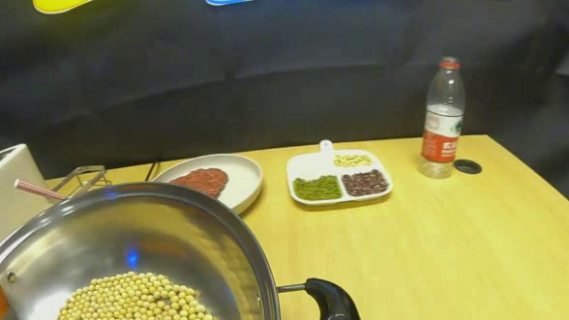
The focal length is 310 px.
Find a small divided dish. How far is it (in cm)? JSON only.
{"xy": [308, 167], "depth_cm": 53.5}
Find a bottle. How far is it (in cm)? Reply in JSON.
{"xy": [445, 95], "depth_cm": 41.6}
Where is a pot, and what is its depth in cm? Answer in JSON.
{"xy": [144, 227], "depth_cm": 24.5}
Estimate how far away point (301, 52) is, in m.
0.53
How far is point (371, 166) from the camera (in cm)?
52.1
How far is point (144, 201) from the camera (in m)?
0.24
